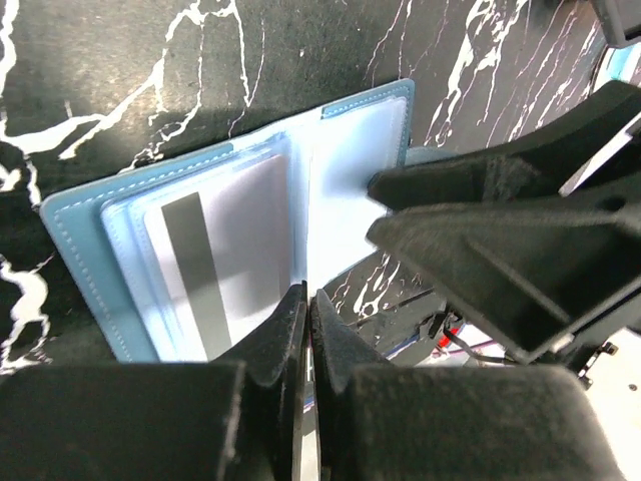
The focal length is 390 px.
- What's the camera depth reading for the spot at pixel (593, 243)? Use cm.
- About 13.9cm.
- What's the camera depth reading for the spot at pixel (548, 139)? Use cm.
- About 17.4cm.
- What's the camera depth reading for the spot at pixel (516, 414)? Use cm.
- About 3.1cm.
- What's the camera depth reading for the spot at pixel (55, 140)? Use cm.
- About 9.8cm.
